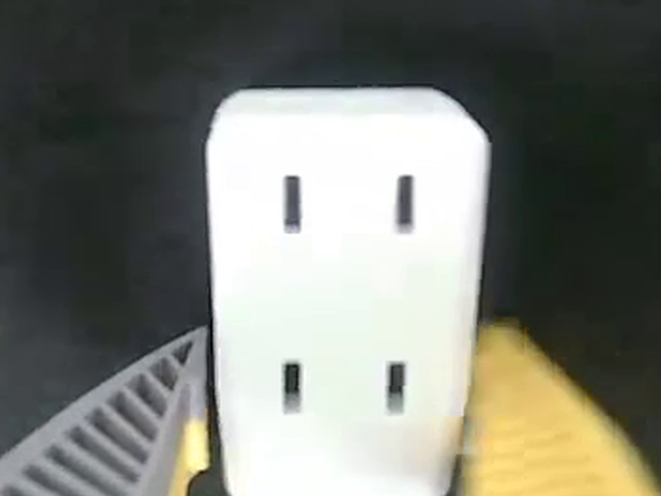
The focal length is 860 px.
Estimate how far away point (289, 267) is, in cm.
9.8
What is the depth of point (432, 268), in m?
0.097
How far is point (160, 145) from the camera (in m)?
0.114
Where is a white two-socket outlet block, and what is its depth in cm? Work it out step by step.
Position in the image: (346, 194)
Endpoints: (213, 311), (477, 311)
Size in pixels = 477 - 213 = 264 px
True size ≈ 3.1 cm
Distance from the camera = focal length * true size / size in pixels = 860 * 3.1 / 264 = 10.1 cm
